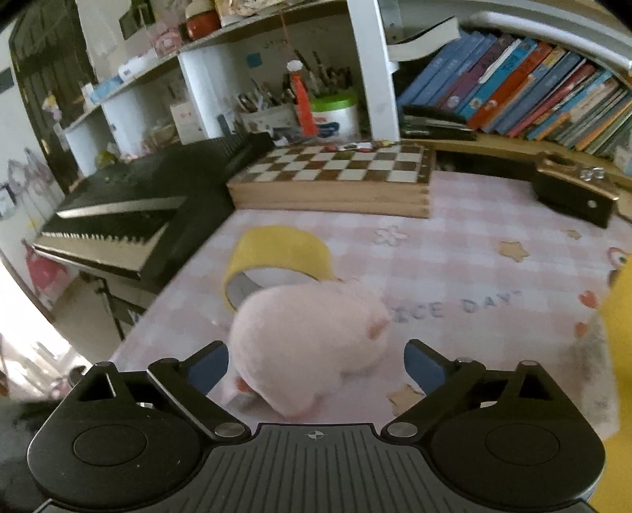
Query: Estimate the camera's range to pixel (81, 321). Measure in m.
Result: 1.491 metres
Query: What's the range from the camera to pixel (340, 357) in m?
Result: 0.179 metres
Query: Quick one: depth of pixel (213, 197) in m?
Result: 0.416 metres
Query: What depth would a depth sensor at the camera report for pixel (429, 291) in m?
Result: 0.254 metres
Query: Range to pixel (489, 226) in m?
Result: 0.303 metres
